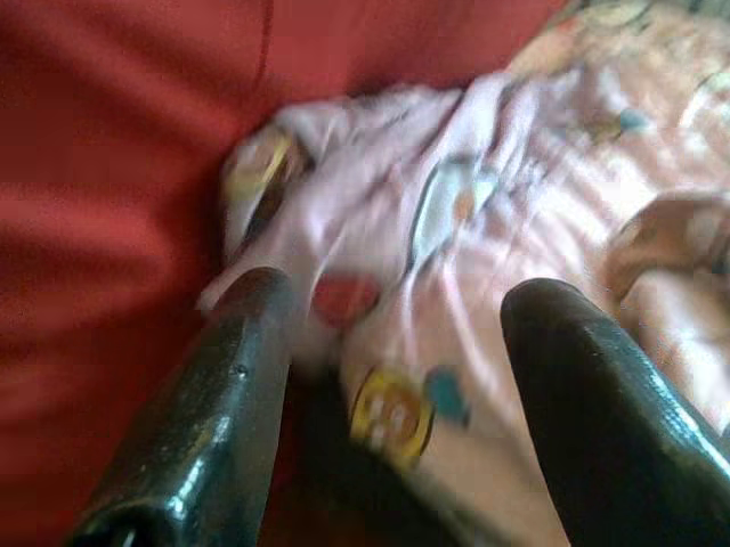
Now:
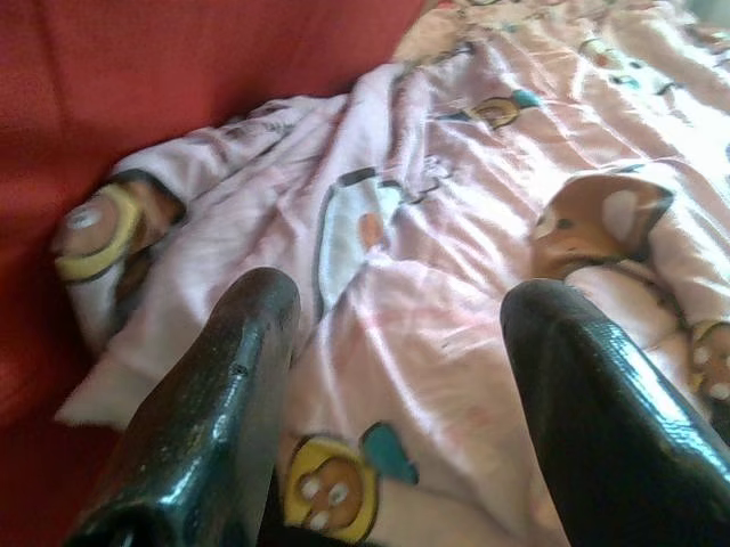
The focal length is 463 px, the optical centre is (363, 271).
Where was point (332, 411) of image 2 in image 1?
[405, 348]
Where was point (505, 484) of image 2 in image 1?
hidden
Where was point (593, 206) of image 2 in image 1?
[677, 223]
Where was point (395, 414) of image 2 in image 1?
[458, 361]
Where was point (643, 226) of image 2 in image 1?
[722, 246]
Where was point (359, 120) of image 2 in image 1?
[469, 115]
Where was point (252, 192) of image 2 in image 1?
[370, 156]
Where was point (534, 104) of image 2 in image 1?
[640, 126]
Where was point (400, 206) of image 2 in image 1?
[494, 194]
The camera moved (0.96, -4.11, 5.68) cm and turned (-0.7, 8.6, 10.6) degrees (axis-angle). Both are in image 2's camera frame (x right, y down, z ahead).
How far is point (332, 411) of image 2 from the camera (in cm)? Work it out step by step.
In image 1: (405, 348)
Lens distortion: small
Without the rotation = (405, 348) rotated by (0.7, -8.6, -10.6) degrees = (349, 339)
Disparity in y = 339 − 411 = -72 px
Pixels from centre = 339 − 271 = 68 px
Depth = (focal length × move down − pixels from centre × move ahead) / disparity = (463 × (-4.11) − 68 × 5.68) / (-72) = (-1902.93 − 386.24) / (-72) = -2289.17 / (-72) = 31.8 cm
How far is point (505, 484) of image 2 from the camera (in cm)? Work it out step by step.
In image 1: hidden, so can't triangulate
Depth by eye ≈ 29.9 cm
